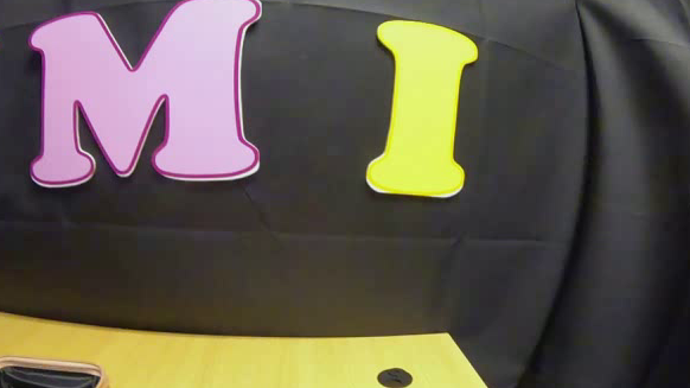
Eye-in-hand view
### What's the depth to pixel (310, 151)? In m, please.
Close to 0.533 meters.

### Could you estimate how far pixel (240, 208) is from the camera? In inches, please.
Estimated at 21.0 inches.

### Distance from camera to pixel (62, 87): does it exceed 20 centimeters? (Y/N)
Y.

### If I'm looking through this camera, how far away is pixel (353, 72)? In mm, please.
Around 523 millimeters.

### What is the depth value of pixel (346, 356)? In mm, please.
The camera is 579 millimeters from pixel (346, 356).

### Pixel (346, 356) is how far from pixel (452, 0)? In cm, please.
~70.1 centimeters

